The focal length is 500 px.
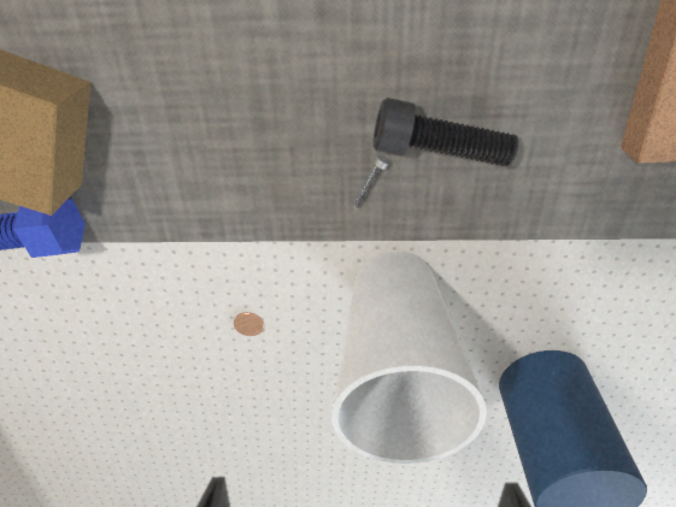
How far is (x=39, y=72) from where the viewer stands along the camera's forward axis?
8.97 inches

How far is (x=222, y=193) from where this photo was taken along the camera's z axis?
0.27 m

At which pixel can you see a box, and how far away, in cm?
[18,128], 21.8 cm

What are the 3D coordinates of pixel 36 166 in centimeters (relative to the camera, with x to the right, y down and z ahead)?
(-13.7, -3.9, 22.8)

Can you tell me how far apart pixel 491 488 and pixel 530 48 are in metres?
0.37

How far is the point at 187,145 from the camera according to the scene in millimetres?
257

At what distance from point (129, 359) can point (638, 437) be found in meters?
0.39

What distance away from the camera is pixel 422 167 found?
26.0 cm

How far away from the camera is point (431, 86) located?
237mm

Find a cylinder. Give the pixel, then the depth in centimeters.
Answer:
(569,441), 28.0 centimeters

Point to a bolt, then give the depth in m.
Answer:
(370, 180), 0.259 m

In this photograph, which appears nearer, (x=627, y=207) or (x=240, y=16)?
(x=240, y=16)

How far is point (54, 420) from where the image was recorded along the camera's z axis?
0.40 m

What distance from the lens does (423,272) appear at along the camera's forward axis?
27.8 cm

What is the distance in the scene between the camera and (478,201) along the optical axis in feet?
0.89

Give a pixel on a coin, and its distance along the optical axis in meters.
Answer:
(248, 324), 0.328 meters

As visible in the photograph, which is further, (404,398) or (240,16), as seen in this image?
(404,398)

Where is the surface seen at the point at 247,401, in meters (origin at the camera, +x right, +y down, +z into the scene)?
(-0.068, 0.112, 0.376)

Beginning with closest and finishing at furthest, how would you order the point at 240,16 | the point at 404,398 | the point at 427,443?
the point at 240,16 < the point at 427,443 < the point at 404,398

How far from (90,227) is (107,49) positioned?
0.337 feet

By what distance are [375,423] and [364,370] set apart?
56 mm

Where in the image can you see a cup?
(399,340)
